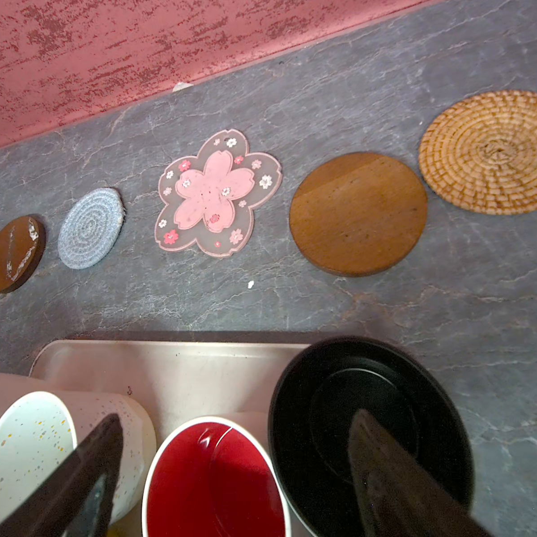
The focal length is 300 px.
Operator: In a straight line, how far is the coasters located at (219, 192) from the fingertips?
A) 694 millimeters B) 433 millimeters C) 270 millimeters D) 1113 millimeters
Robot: C)
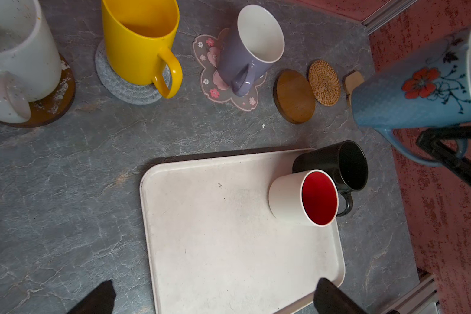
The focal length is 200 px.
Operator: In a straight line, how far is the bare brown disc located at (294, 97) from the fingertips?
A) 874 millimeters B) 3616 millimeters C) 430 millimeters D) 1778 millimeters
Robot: C)
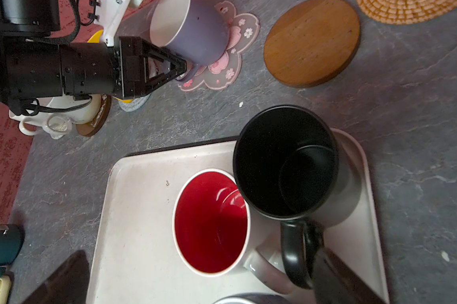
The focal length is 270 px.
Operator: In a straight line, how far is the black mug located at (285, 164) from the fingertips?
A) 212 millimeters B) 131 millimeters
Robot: A)
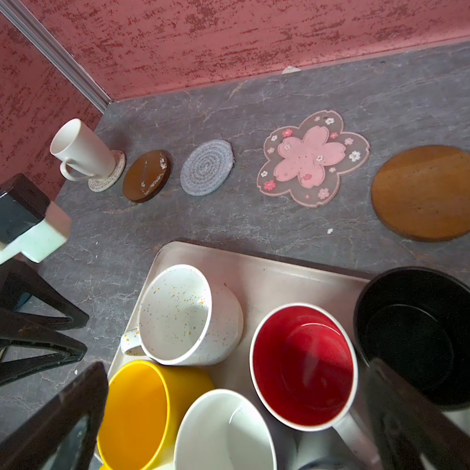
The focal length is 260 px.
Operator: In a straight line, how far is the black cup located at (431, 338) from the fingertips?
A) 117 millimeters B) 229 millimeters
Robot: B)
